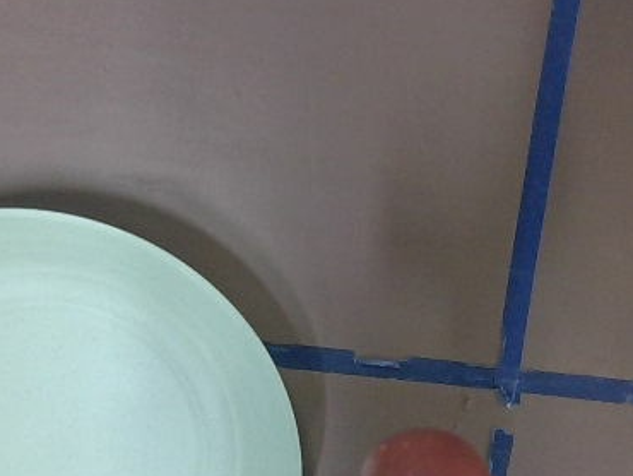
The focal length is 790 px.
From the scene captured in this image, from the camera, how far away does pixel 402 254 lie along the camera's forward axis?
12.10 inches

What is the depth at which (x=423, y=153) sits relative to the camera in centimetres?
30.1

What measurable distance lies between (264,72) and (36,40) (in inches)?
3.29

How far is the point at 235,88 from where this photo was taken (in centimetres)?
29.9

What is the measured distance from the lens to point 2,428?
0.317 meters

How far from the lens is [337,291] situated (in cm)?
31.0

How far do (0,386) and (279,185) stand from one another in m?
0.134

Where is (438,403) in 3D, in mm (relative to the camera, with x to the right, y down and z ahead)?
(49, 67, 317)

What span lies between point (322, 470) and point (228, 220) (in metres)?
0.109

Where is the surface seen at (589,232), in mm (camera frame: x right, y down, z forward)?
(106, -2, 304)

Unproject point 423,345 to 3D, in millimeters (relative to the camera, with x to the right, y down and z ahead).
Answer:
(43, 43, 313)

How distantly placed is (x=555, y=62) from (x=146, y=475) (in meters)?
0.226

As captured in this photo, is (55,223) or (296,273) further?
(296,273)

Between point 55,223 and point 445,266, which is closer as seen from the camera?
point 55,223

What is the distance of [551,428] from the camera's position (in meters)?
0.317

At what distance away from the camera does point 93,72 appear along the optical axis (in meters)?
0.300

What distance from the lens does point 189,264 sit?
31.0 centimetres

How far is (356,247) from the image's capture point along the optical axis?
0.307 m

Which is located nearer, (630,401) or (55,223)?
(55,223)

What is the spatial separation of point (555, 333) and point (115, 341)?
172 millimetres

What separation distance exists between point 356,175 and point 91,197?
0.101 metres
